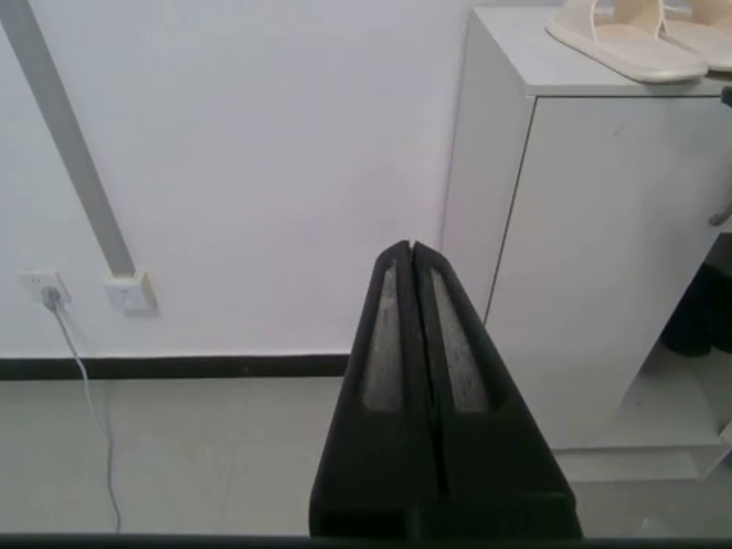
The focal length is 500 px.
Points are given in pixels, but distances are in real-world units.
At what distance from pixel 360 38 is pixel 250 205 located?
0.796ft

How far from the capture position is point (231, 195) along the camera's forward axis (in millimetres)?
627

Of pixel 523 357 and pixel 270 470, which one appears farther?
pixel 270 470

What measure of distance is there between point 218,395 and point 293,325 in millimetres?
183

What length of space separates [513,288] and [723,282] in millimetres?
350

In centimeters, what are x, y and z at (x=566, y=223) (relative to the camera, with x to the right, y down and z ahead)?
(16.6, -4.2, 40.9)

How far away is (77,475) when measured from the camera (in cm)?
73.2

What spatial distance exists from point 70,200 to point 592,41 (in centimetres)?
60.1

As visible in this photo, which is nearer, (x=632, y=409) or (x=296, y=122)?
(x=296, y=122)

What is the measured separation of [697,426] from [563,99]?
594 millimetres

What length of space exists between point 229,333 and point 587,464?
60.0 centimetres

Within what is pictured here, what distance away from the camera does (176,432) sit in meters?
0.78

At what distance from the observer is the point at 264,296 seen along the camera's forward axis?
2.421 feet

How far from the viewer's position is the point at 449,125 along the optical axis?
580mm

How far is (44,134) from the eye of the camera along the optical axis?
56.5 centimetres

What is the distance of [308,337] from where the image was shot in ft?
2.62

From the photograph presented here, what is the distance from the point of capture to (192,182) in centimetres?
61.2

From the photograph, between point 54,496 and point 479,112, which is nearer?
point 479,112

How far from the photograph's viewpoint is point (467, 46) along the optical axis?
0.52 meters

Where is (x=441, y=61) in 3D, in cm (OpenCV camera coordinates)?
(8.1, -23.1, 53.8)

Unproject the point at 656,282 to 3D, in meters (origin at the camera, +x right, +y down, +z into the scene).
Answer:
(0.275, 0.008, 0.464)
